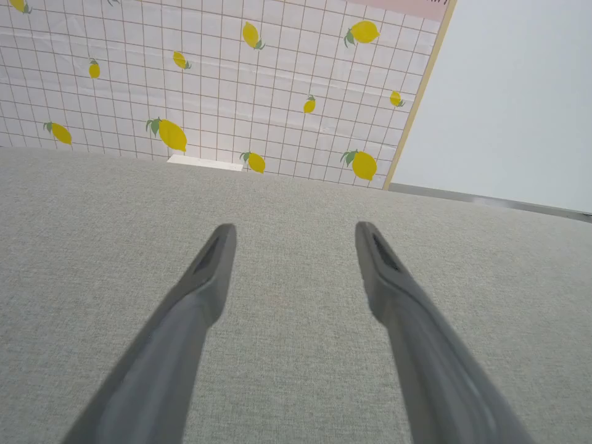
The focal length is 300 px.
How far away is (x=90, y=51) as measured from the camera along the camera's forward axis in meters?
0.70

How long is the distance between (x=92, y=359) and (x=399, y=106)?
827 mm

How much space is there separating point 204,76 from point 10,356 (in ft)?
2.40

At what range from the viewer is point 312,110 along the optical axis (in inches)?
31.36

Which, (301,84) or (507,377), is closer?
(507,377)

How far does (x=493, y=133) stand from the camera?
100.9cm

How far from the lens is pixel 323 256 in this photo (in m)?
0.28

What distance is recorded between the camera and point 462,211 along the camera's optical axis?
16.95 inches

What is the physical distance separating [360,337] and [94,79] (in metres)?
0.88

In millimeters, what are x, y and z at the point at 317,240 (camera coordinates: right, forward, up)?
(20, 299, -18)

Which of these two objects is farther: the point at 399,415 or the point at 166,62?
the point at 166,62

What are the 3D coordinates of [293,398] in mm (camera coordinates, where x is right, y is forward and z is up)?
(-1, 174, -100)

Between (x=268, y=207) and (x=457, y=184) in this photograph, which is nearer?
(x=268, y=207)

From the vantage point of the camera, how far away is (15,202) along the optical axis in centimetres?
27.5

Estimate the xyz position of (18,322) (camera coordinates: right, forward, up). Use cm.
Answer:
(-17.5, 18.1, -6.4)

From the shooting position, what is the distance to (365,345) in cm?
21.3

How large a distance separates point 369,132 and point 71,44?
78.1 cm

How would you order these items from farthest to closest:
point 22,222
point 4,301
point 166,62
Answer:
point 166,62
point 22,222
point 4,301

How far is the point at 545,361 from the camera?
0.760 feet

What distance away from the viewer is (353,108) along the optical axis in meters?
0.80

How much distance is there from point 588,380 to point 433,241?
6.50 inches

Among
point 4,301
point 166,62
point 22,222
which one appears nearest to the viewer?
point 4,301

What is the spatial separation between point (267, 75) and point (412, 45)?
0.35 m
